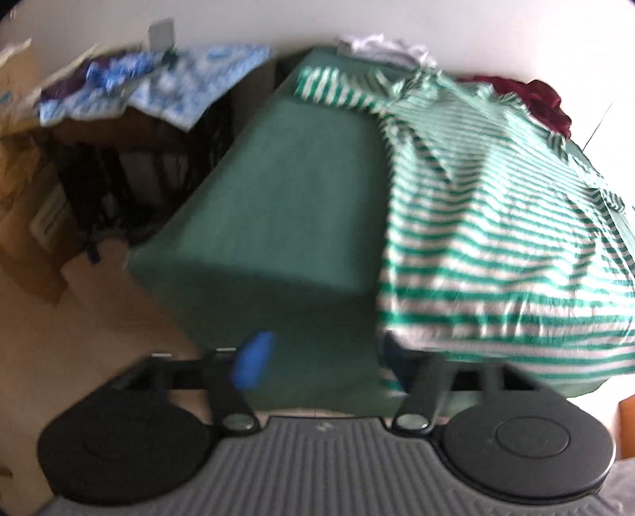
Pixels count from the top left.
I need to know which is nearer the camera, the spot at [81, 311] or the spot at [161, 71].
The spot at [161, 71] is in front.
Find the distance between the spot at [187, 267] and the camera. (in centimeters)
I'd estimate 19.7 cm.
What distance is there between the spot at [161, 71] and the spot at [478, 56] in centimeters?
approx 85.9 cm
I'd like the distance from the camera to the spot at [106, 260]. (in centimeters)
Roughly 89.8 cm from the viewpoint.
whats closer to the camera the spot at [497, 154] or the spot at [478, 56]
The spot at [497, 154] is nearer the lens.
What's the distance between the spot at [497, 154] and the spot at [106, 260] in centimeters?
Estimated: 122.1 cm.
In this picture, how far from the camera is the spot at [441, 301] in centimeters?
Somewhere near 19.7 cm.
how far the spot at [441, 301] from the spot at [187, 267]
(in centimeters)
It's about 18.4 cm.
